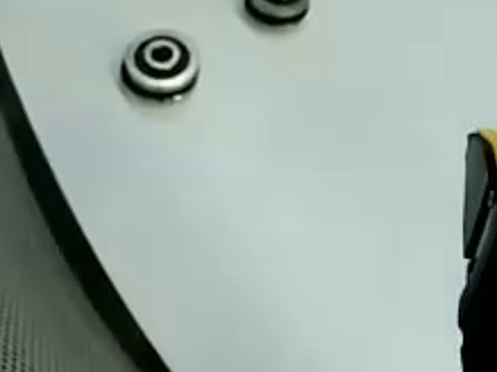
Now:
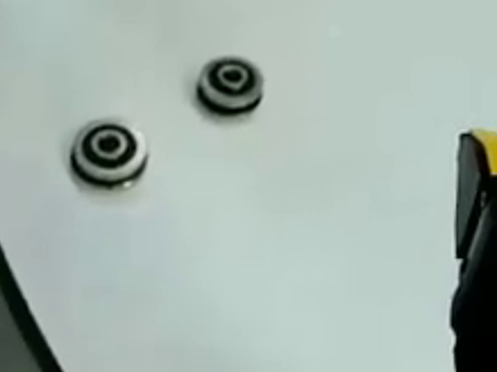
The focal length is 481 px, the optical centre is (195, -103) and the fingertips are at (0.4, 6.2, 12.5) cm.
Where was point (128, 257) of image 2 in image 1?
[184, 173]
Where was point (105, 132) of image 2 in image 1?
[157, 43]
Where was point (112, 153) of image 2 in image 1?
[165, 63]
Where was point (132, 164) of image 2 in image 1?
[185, 75]
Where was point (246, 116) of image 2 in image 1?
[295, 27]
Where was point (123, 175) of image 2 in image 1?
[176, 87]
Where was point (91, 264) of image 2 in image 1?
[146, 182]
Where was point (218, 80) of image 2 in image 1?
out of view
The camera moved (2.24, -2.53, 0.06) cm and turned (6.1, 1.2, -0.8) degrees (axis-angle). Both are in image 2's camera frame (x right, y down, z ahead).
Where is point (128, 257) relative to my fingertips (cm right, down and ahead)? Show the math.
Match in image 1: (184, 173)
Lens distortion: too large to triangulate
Depth by eye ≈ 19.7 cm
Right of the camera ≈ -3.5 cm
Down from the camera ≈ 18.7 cm
From the fingertips = (right, down, depth) − fingertips = (-3.5, 18.7, 19.7) − (0.4, 6.2, 12.5) = (-3.9, 12.5, 7.2) cm
Is that point where the fingertips would close? no
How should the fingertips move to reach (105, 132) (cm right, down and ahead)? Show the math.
Match in image 1: (157, 43)
Lens distortion: too large to triangulate
Depth by eye ≈ 24.9 cm
Right of the camera ≈ -5.1 cm
Down from the camera ≈ 13.4 cm
From the fingertips = (right, down, depth) − fingertips = (-5.1, 13.4, 24.9) − (0.4, 6.2, 12.5) = (-5.5, 7.2, 12.4) cm
Is that point where the fingertips would close? no
